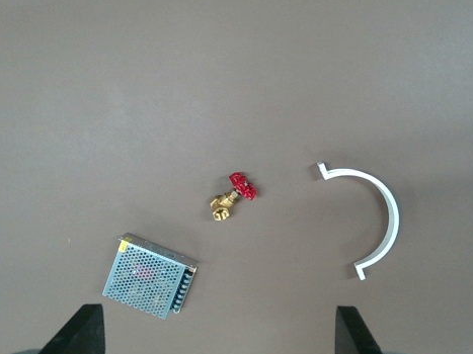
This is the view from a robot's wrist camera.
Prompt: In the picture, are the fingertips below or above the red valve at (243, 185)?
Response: below

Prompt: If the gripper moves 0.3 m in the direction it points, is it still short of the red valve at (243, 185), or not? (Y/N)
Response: Y

